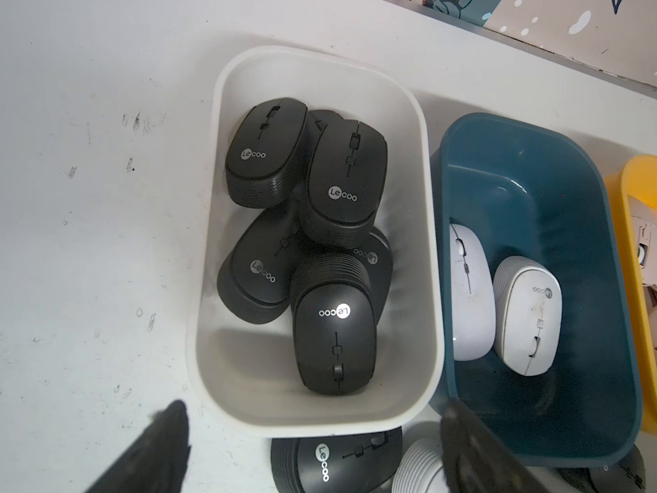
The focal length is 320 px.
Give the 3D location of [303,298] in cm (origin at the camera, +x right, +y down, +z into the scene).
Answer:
(-1.7, 3.2, 21.2)

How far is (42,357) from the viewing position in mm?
207

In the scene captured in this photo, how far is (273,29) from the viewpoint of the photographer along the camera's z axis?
0.315 m

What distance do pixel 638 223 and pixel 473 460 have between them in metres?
0.358

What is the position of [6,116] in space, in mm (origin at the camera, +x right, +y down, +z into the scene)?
(-250, -94, 230)

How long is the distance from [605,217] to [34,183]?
467 millimetres

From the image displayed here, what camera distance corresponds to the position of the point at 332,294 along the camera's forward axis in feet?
0.692

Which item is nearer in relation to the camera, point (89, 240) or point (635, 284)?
point (89, 240)

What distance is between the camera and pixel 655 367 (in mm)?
266

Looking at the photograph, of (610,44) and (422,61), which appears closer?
(422,61)

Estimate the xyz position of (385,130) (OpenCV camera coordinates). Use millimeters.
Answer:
(50, -98, 284)

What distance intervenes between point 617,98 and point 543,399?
0.397 m

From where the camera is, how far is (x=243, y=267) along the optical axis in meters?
0.225

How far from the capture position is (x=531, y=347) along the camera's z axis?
288 millimetres

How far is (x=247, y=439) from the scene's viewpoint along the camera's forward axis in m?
0.233

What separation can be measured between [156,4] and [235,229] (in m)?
0.222

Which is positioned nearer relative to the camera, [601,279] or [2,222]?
[2,222]

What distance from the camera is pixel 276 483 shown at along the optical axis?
0.720ft

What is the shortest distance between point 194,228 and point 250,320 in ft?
0.277

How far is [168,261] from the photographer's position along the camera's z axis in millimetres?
242

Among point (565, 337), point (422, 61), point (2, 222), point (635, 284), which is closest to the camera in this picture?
point (2, 222)

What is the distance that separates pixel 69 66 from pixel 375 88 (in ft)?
0.847

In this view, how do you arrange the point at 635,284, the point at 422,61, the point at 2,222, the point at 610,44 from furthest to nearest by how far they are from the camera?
the point at 610,44
the point at 422,61
the point at 635,284
the point at 2,222
